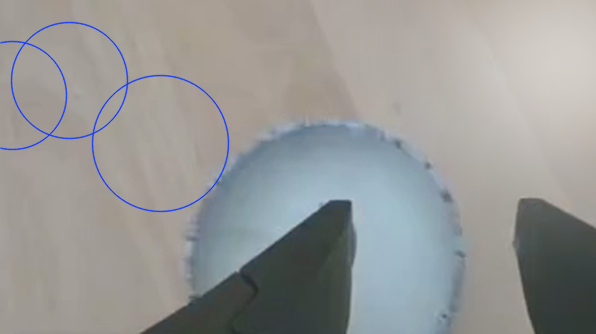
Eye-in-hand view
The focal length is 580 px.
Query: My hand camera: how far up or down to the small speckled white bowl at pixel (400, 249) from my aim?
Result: 1.5 centimeters down
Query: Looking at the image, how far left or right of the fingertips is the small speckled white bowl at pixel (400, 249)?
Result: 0.5 centimeters left
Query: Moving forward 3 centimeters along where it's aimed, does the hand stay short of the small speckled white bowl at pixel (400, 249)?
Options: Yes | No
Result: No
